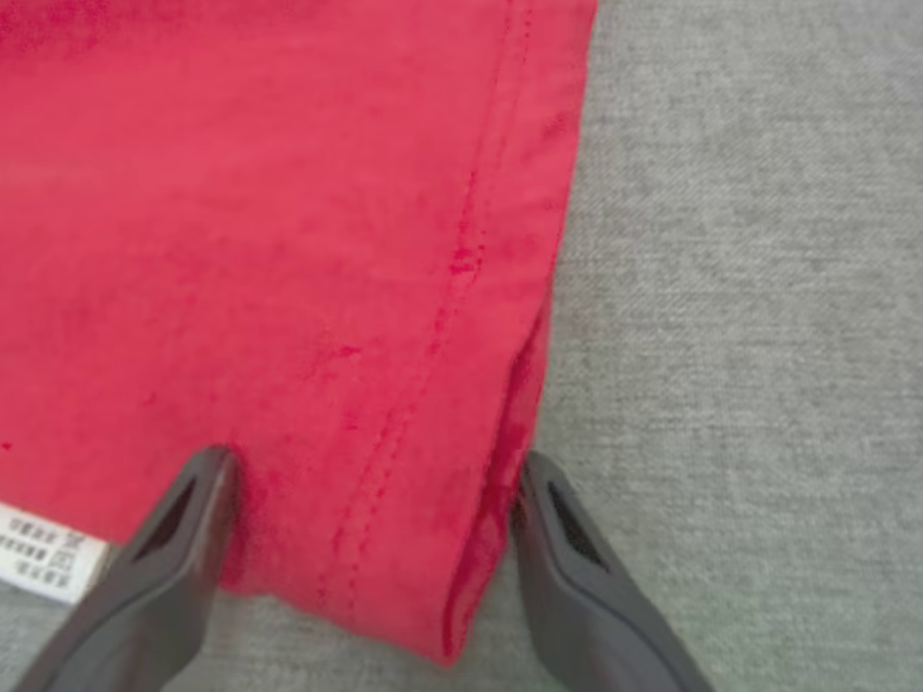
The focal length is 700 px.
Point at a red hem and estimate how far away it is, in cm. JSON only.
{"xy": [430, 343], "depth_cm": 11.1}
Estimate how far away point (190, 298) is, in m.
0.118
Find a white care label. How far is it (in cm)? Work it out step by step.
Location: (21, 546)
Edges: (7, 584), (33, 515)
Apparent size = sqrt((33 - 7)^2 + (584 - 515)^2) = 74 px
Real size: about 1.1 cm
Depth = focal length * real size / apparent size = 700 * 1.1 / 74 = 10.4 cm
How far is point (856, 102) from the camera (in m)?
0.123
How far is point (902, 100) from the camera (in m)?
0.122
